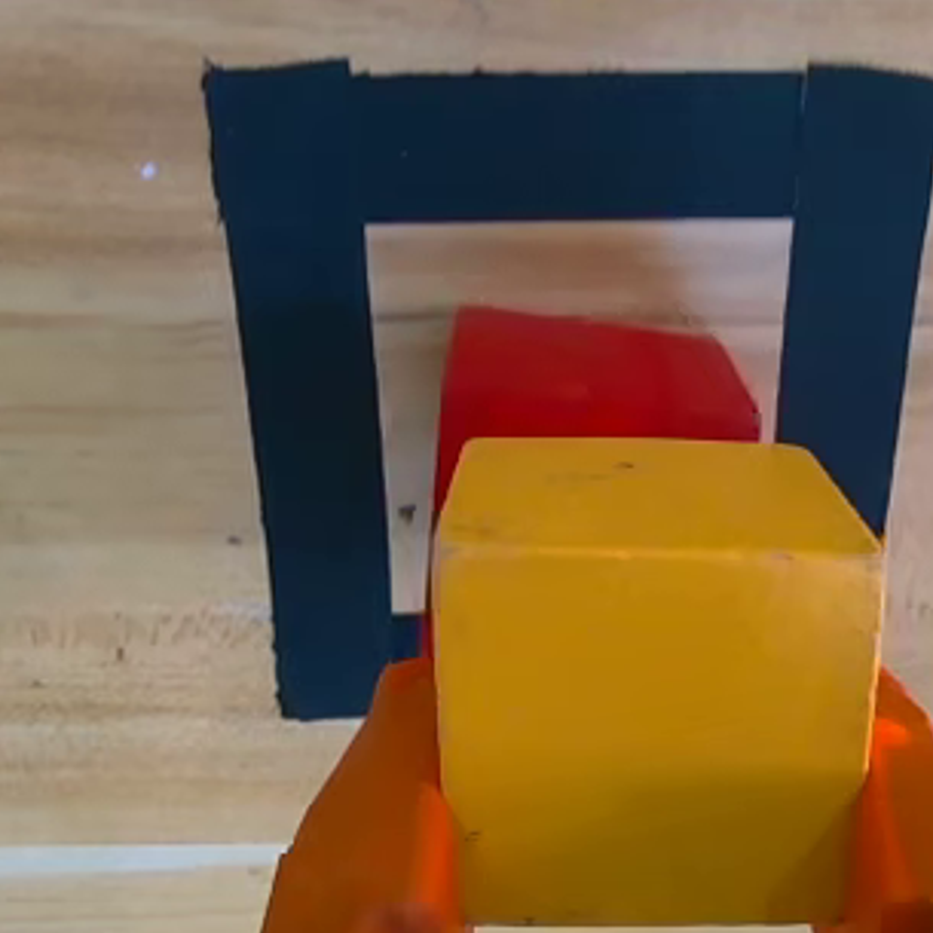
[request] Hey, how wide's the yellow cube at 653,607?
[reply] 0.042 meters
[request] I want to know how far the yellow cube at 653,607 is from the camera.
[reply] 0.113 meters
